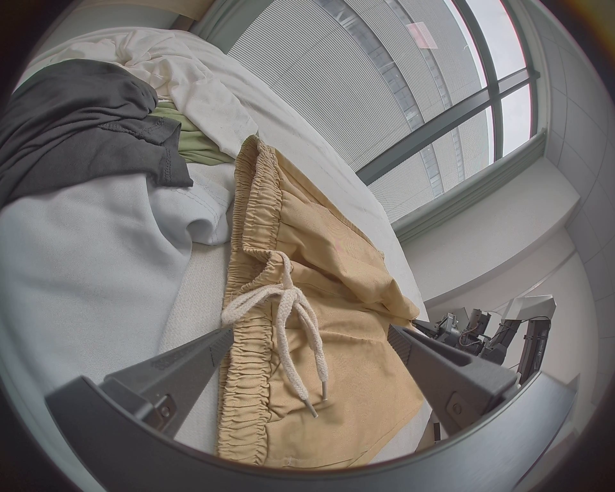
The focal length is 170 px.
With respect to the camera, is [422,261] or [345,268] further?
[422,261]

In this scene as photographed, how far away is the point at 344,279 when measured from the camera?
15.6cm

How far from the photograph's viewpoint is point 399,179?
55.78 inches

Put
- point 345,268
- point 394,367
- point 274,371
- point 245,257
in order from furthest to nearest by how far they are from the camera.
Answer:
point 394,367 → point 345,268 → point 245,257 → point 274,371

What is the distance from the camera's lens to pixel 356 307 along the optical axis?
7.94 inches

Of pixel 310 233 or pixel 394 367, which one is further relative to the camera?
pixel 394 367

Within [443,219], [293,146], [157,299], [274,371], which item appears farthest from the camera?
[443,219]

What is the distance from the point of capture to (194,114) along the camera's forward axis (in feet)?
0.443

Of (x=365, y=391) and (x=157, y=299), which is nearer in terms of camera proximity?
(x=157, y=299)

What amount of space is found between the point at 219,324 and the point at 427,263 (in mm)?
2146

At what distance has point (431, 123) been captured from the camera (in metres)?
0.918

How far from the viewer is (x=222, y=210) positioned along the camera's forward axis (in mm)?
132

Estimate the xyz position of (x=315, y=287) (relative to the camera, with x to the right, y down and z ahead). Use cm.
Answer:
(0.9, 4.1, 16.2)

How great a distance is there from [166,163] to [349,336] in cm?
24.6

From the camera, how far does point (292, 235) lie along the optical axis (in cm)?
13.9

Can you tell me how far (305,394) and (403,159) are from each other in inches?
59.91

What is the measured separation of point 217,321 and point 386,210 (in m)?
1.876

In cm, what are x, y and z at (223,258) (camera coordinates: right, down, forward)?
(-6.9, 1.0, 12.8)

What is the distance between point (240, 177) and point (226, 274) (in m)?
0.094

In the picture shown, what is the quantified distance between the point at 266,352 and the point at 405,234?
206.7 centimetres

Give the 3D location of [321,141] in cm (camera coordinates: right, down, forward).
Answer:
(7.5, -55.0, 78.5)

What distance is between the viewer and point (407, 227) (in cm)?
170.7

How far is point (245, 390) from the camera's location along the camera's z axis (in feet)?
0.254
